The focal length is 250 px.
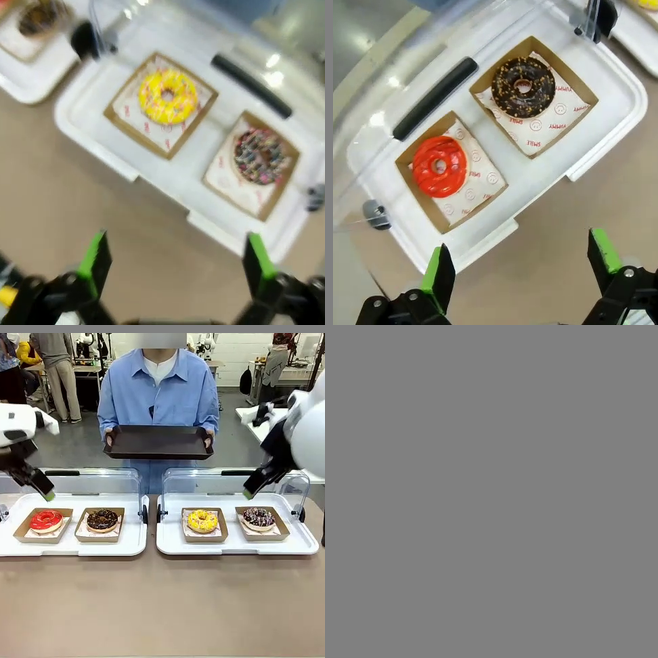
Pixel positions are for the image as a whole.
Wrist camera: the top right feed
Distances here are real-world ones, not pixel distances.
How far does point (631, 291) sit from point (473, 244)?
1.069 feet

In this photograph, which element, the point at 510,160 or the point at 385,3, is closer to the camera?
the point at 510,160

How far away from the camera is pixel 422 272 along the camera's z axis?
389 mm

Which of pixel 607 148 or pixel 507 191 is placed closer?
pixel 607 148

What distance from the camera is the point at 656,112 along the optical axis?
0.34 metres

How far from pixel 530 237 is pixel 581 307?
15.6cm

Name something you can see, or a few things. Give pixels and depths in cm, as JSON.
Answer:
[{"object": "red donut", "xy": [439, 166], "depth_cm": 38.3}]

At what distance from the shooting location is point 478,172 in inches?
15.32

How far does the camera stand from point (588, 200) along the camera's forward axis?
1.192 feet

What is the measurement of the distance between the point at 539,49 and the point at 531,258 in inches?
12.66

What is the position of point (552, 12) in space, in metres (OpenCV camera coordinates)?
(0.093, -0.245, 0.358)

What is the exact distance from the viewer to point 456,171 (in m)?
0.37

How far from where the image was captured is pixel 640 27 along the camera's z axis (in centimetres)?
34.0

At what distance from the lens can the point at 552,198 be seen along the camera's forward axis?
1.227 ft

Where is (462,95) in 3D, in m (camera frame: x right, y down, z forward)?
(-0.053, -0.108, 0.397)

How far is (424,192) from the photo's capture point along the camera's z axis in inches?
15.08

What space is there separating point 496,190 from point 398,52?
0.779ft
